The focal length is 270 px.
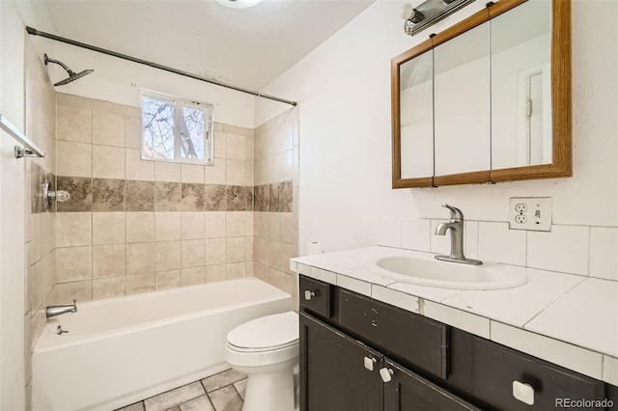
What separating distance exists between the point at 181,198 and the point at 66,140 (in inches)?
35.0

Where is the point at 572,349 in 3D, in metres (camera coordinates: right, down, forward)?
(0.46, 0.25, 0.47)

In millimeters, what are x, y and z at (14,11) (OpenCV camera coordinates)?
(-1289, -853, 1191)

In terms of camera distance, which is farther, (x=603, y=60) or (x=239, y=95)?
(x=239, y=95)

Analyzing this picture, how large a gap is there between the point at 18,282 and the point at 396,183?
1769 mm

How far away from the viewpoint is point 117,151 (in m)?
2.21

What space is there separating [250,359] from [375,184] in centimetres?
113

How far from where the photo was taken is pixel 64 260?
6.65 feet

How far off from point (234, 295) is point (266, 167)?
130 cm

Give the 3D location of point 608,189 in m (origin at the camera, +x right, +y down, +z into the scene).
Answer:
(0.90, -0.05, 0.81)

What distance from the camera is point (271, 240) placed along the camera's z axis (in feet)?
8.41

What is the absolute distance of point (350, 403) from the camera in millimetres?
930

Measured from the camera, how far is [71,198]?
204cm

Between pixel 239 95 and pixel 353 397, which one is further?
pixel 239 95

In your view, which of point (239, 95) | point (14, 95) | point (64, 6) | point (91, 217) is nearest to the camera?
point (14, 95)

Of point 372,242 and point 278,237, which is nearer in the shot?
point 372,242

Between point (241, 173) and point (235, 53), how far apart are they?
3.68 feet

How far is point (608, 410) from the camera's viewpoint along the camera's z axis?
0.45m

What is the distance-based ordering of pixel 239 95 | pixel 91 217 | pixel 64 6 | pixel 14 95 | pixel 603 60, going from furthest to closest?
pixel 239 95, pixel 91 217, pixel 64 6, pixel 14 95, pixel 603 60

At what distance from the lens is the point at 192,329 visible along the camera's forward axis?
71.9 inches

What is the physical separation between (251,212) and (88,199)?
1355mm

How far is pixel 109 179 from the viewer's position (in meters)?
2.19

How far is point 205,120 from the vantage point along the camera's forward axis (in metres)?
2.65
